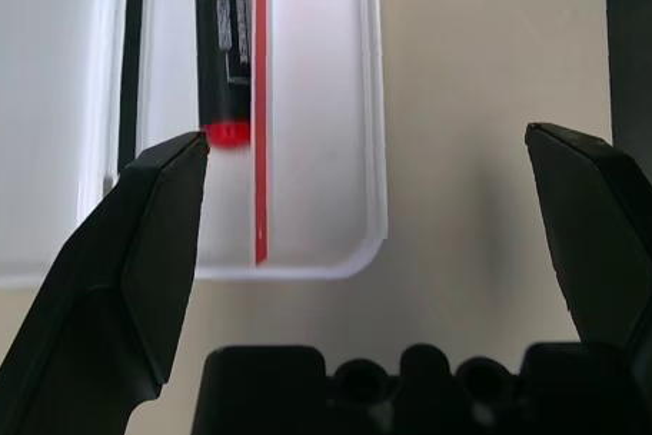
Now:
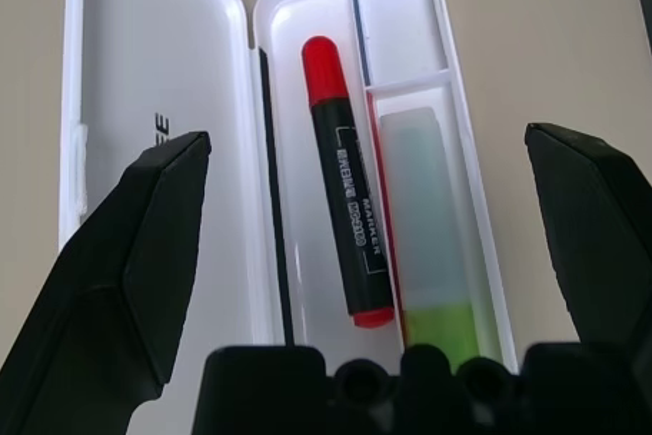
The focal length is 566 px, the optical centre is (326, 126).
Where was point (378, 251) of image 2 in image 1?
[245, 58]
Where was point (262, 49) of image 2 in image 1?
out of view
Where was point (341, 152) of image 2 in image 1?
out of view
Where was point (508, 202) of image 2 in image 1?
[408, 21]
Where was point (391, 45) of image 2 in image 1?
out of view
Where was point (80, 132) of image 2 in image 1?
out of view
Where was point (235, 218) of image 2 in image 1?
[79, 6]
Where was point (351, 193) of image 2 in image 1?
out of view
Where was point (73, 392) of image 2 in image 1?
on the gripper
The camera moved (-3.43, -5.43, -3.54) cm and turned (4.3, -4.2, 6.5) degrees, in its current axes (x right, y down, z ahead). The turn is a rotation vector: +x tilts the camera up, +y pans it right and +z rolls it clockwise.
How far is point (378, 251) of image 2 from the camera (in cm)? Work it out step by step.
In image 1: (245, 58)
Lens distortion: small
With the camera's turn undone = (245, 58) rotated by (-4.3, 4.2, -6.5) degrees = (283, 108)
Shift in y = 108 - 251 = -143 px
Pixels from centre = 108 - 126 = -18 px
Depth = (focal length × move down - pixels from centre × move ahead) / shift = (566 × (-5.43) - (-18) × (-3.54)) / (-143) = (-3073.38 - 63.72) / (-143) = -3137.1 / (-143) = 21.9 cm
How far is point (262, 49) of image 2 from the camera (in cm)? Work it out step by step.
In image 1: out of view, so can't triangulate
Estimated depth ≈ 26.2 cm
